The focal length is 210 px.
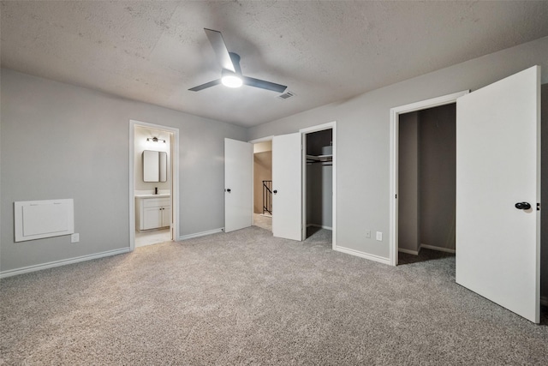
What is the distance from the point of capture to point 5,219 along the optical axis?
7.99ft

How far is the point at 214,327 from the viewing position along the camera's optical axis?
1.59 meters

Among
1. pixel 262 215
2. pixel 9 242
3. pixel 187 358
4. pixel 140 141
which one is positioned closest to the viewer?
pixel 187 358

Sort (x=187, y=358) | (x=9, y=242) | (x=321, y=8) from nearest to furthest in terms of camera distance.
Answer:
(x=187, y=358), (x=321, y=8), (x=9, y=242)

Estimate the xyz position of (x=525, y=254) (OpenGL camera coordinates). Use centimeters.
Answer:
(206, -58, -168)

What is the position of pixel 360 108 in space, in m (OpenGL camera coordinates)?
(1.31, 1.13, -3.12)

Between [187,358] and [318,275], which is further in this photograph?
[318,275]

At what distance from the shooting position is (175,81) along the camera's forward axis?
2.73 meters

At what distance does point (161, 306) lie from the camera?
1.86 metres

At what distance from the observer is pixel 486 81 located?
7.06 feet

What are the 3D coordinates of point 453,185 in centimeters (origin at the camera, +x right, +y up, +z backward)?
(284, -4, -325)

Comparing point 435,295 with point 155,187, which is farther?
point 155,187

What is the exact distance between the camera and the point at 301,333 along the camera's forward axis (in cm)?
152

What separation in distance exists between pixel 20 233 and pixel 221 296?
2672 millimetres

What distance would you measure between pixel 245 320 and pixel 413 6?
9.06 feet

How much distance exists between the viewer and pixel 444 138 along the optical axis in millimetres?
3312

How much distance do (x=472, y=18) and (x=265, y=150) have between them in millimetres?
6146

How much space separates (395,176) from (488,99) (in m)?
1.15

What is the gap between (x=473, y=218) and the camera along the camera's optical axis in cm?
208

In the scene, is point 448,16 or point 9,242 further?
point 9,242

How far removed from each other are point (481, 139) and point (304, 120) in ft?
8.31

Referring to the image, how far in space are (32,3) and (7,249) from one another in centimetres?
270

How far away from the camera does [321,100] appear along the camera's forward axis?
11.1 feet
